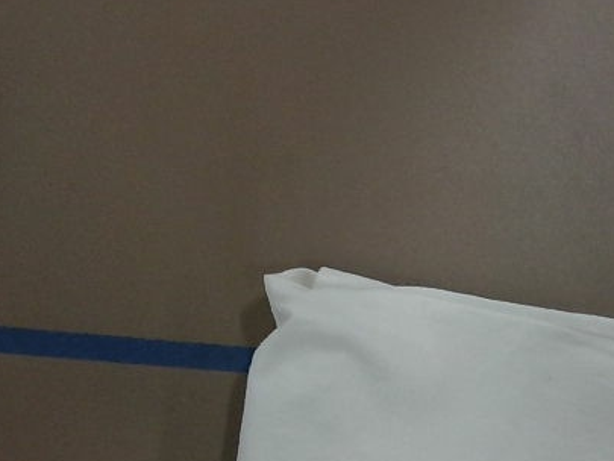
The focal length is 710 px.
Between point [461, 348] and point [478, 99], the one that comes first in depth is point [461, 348].
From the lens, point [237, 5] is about 0.34 m away.
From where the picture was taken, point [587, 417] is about 0.28 m away.
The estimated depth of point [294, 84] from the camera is 0.33 m.
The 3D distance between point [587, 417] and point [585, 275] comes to 0.06 m.
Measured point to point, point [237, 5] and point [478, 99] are 0.12 m apart.
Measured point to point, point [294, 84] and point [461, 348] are 0.14 m apart.
